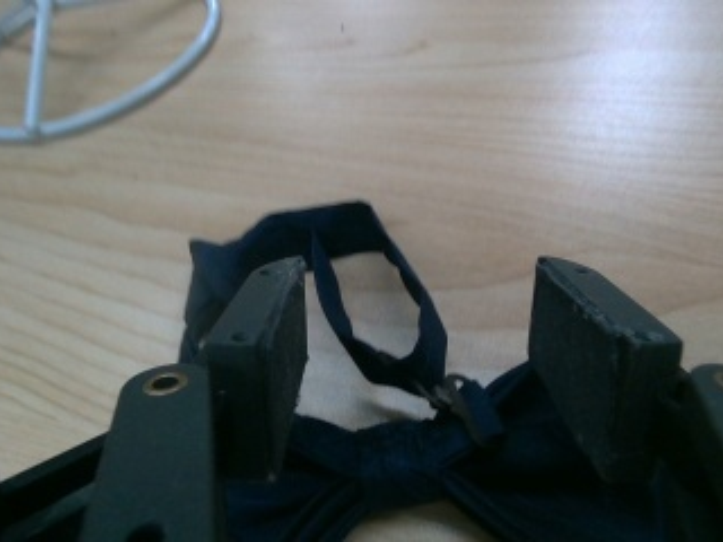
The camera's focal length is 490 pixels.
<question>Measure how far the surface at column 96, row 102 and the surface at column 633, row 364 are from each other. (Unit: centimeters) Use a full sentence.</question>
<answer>The distance separating the surface at column 96, row 102 and the surface at column 633, row 364 is roughly 24.1 cm.</answer>
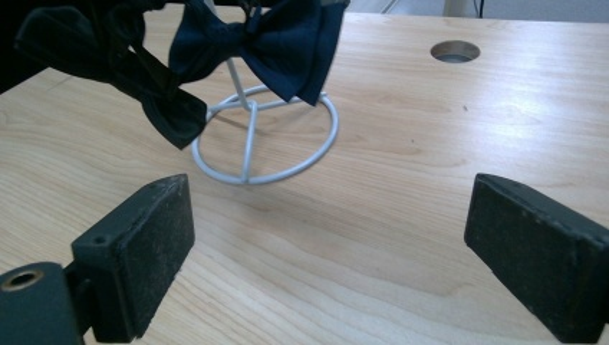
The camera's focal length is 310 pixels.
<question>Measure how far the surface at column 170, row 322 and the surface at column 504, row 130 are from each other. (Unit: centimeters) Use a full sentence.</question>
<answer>The distance separating the surface at column 170, row 322 and the surface at column 504, row 130 is roughly 27.7 cm.</answer>
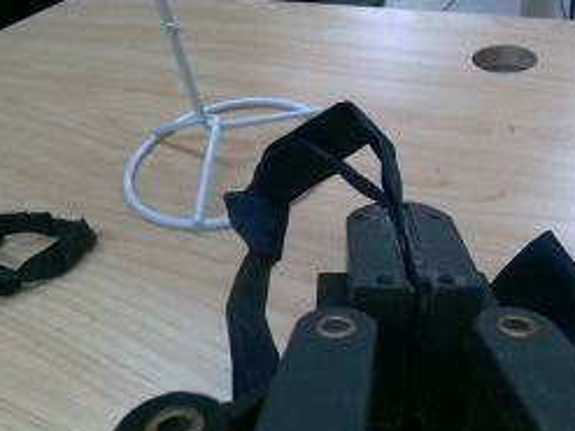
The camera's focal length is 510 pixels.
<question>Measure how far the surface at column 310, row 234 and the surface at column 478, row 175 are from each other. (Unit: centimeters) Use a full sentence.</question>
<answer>The distance separating the surface at column 310, row 234 and the surface at column 478, row 175 is roughly 10.2 cm.</answer>
